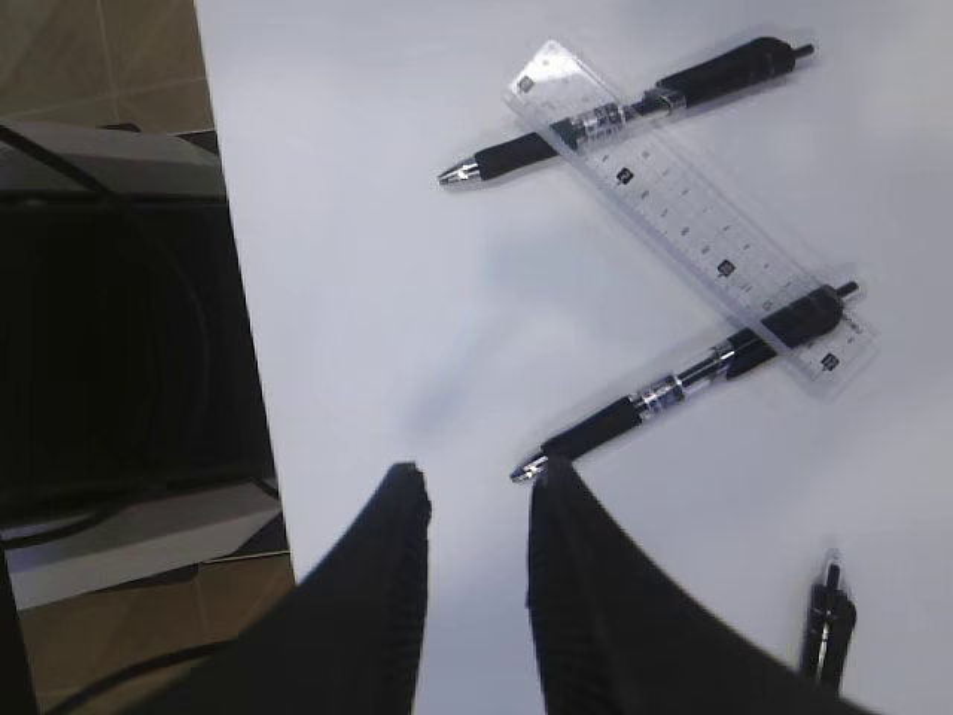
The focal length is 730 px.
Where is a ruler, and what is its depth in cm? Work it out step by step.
Position in the image: (673, 207)
Endpoints: (527, 64), (852, 375)
Size in the image = √((852 − 527)² + (375 − 64)²) = 450 px
Physical size ≈ 17.1 cm
Depth = focal length × physical size ÷ size in the image = 730 × 17.1 ÷ 450 = 27.7 cm
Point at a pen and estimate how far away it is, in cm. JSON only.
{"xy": [766, 58], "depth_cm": 27.5}
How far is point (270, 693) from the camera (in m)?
0.06
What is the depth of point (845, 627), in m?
0.27
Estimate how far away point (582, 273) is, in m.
0.29
